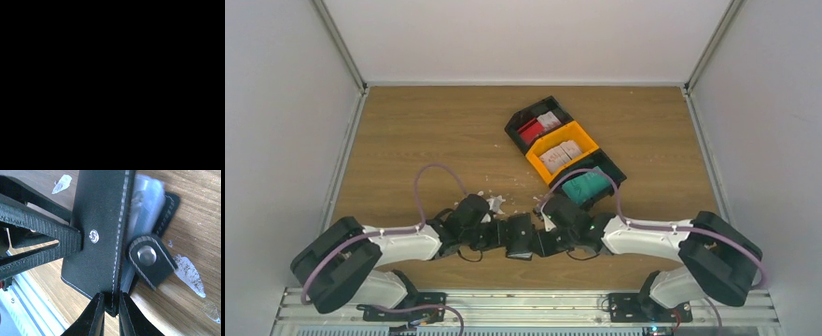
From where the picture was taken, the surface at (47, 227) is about 8 centimeters away.
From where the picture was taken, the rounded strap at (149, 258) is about 8 centimeters away.
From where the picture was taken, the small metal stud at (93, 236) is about 9 centimeters away.
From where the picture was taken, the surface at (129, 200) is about 8 centimeters away.
